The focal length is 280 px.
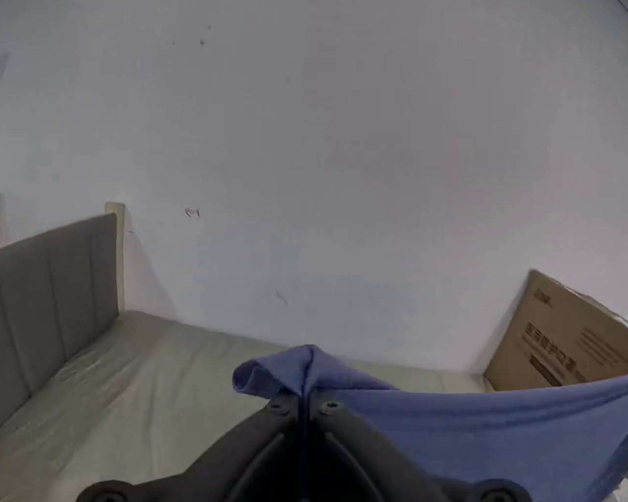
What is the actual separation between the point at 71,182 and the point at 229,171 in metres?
0.640

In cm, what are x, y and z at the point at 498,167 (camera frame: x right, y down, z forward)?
(63.2, -29.8, 80.1)

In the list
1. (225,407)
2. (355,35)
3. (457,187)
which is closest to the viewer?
(225,407)

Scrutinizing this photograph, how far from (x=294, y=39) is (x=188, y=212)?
632 mm

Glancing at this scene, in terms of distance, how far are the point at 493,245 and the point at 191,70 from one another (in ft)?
3.823

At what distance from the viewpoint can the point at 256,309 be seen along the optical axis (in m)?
0.896

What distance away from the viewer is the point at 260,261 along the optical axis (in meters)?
0.859

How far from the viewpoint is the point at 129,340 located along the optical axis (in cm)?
70.9

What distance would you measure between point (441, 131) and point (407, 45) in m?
0.301

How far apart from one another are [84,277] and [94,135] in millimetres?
510

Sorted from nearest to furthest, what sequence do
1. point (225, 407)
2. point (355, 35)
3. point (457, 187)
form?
point (225, 407) < point (355, 35) < point (457, 187)

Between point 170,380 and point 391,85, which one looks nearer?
point 170,380

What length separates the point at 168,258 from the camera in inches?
33.22

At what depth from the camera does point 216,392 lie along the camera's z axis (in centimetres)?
62.9

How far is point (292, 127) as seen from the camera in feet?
2.497

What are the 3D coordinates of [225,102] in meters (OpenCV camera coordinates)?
(-0.257, -0.449, 0.731)

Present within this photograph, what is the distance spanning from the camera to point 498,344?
0.980m

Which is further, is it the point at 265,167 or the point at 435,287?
the point at 435,287

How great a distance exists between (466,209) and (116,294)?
1230mm

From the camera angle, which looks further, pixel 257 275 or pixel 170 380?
pixel 257 275

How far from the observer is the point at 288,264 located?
863mm

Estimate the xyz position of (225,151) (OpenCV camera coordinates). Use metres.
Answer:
(-0.258, -0.300, 0.770)

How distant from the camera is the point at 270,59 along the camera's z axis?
0.701m
